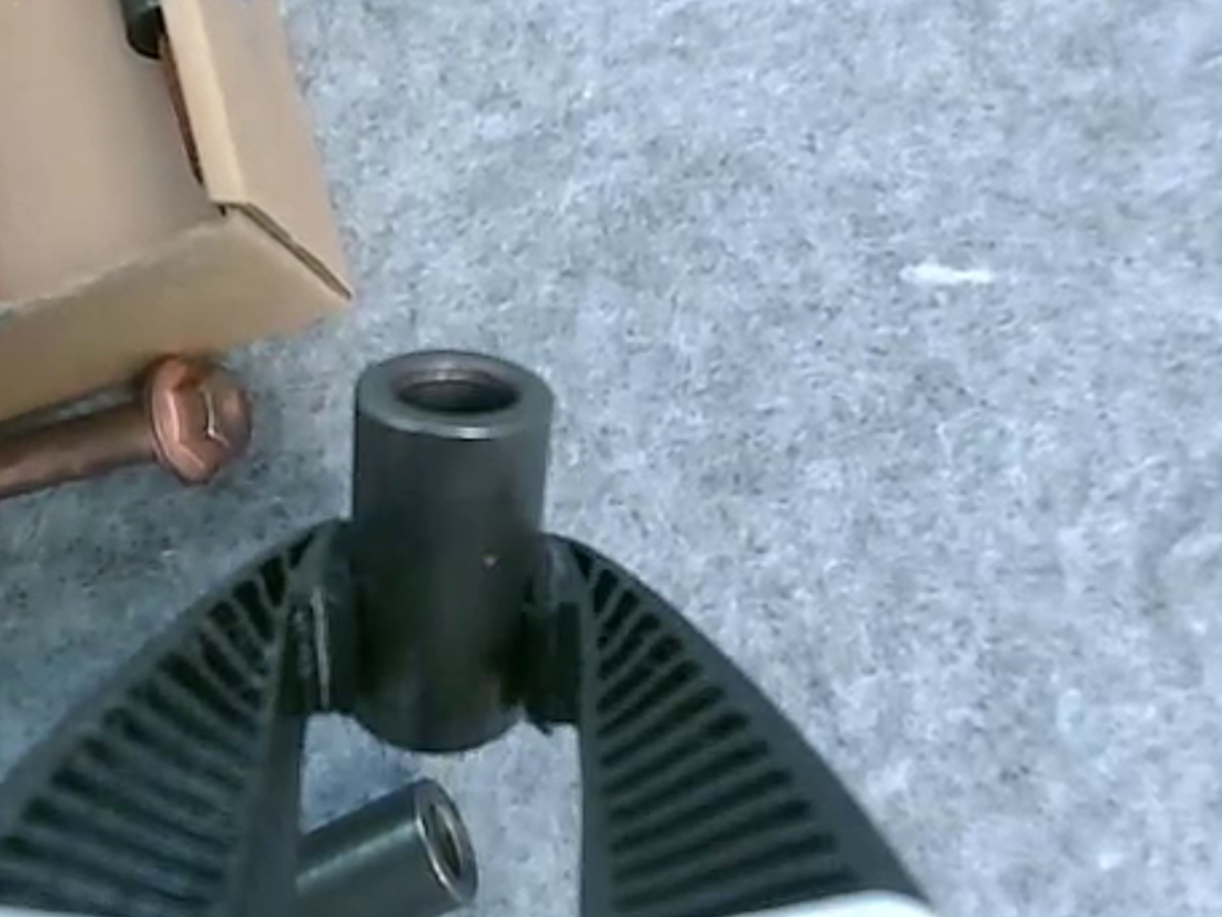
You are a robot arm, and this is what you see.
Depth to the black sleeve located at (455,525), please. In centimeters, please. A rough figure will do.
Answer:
11 cm
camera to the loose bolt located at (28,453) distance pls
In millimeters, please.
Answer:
196 mm
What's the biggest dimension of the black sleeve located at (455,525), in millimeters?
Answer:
40 mm
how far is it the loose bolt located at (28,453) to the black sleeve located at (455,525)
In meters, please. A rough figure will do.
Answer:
0.11 m
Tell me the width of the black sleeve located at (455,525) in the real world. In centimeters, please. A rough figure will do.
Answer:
2 cm
